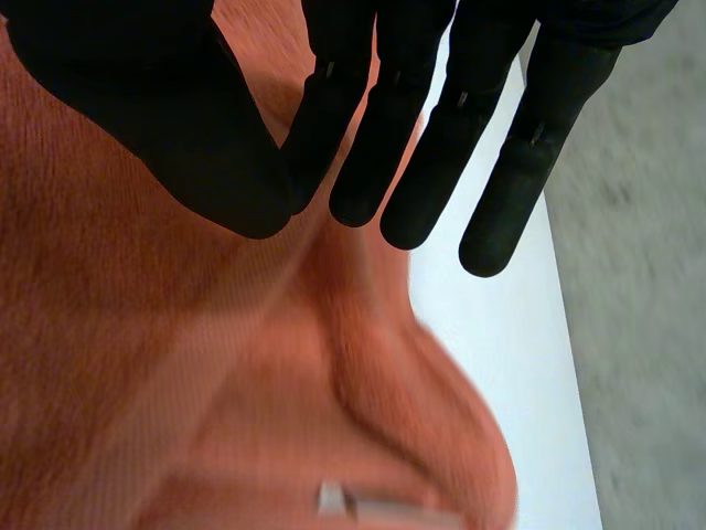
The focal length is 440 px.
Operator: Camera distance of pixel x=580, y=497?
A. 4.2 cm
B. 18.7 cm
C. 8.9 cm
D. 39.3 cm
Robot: D. 39.3 cm
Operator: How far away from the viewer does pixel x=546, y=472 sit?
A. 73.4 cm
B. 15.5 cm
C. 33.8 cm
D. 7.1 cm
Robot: C. 33.8 cm
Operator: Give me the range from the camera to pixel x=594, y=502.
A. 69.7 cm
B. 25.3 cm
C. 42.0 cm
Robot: C. 42.0 cm
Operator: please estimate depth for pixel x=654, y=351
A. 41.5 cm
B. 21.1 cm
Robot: A. 41.5 cm
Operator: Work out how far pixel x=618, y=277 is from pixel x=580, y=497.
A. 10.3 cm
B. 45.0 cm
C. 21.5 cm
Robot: C. 21.5 cm
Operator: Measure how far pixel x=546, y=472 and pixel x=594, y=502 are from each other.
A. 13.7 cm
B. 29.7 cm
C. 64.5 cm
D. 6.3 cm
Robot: A. 13.7 cm
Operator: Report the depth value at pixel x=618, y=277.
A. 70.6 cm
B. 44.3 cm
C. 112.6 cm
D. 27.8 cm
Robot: B. 44.3 cm
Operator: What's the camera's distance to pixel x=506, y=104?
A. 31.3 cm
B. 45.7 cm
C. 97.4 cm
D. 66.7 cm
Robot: B. 45.7 cm
